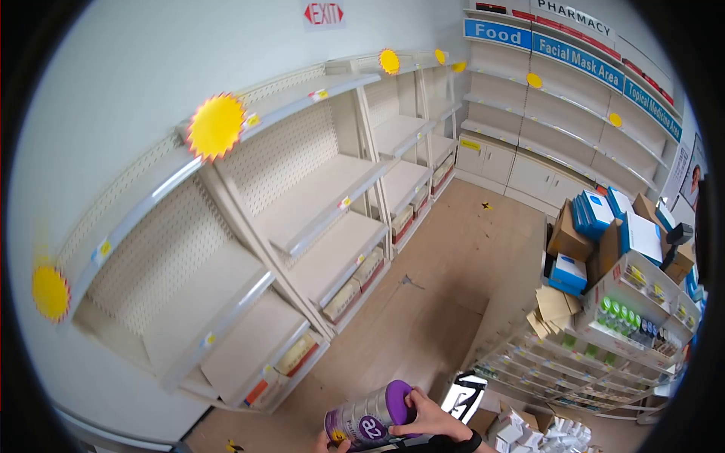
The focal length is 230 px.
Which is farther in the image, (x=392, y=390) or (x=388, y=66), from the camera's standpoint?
(x=388, y=66)

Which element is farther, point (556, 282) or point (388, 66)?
point (388, 66)

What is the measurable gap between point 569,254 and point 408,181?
1301 mm

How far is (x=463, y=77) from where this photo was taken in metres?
1.743

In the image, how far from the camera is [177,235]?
0.619 meters

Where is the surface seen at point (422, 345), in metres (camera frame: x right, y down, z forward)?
(0.402, 0.733, 1.331)

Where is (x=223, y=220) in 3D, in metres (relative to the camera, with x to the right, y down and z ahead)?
(-0.520, -0.044, 0.774)

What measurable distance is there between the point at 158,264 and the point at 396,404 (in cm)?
82.8

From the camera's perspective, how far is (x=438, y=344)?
1.316m

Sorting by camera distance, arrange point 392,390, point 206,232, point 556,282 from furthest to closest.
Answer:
point 206,232 → point 556,282 → point 392,390

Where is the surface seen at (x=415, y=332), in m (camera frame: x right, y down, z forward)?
(0.363, 0.654, 1.378)

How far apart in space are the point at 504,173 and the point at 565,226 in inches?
74.63

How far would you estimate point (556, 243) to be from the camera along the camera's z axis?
2.004 ft

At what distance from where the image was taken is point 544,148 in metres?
1.713

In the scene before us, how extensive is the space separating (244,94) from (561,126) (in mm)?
2476

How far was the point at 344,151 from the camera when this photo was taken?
117.6cm

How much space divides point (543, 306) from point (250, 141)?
1126 mm

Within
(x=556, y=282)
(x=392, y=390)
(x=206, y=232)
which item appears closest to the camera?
(x=392, y=390)

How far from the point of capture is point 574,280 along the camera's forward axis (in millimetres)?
462

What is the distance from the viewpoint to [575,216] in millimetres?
592

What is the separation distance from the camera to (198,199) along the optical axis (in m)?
0.656

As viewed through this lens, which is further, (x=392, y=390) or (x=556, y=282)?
(x=556, y=282)

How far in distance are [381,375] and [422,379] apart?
0.842ft
